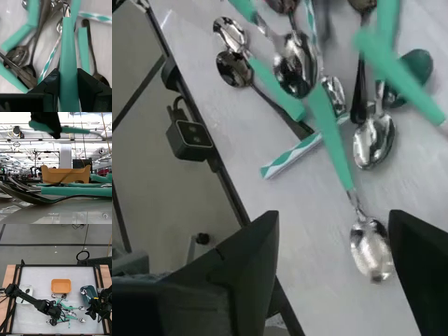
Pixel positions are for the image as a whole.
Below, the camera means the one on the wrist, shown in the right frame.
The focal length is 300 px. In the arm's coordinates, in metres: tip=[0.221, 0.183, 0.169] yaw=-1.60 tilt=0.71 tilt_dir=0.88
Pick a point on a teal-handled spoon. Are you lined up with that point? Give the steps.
Teal-handled spoon: at (372, 247)
Where the gripper would land if it went straight down: (433, 201)
Error right in the image: about -0.047 m
Error up in the image: about -0.040 m
Image right, in the arm's axes = (cos(yaw), sin(yaw)) = (cos(-1.60), sin(-1.60)) = (-0.029, -1.000)
Image up, in the arm's axes = (-sin(yaw), cos(yaw)) = (1.000, -0.029)
Move = error right * image right + error up * image up = -0.047 * (-0.029, -1.000) + (-0.040) * (1.000, -0.029) = (-0.039, 0.048) m
Goal = tip + move = (0.221, 0.183) + (-0.039, 0.048) = (0.182, 0.231) m
Distance to move = sqrt((-0.039)^2 + 0.048^2) = 0.062 m
Lined up (within 0.02 m)? 0.062 >= 0.02, so no
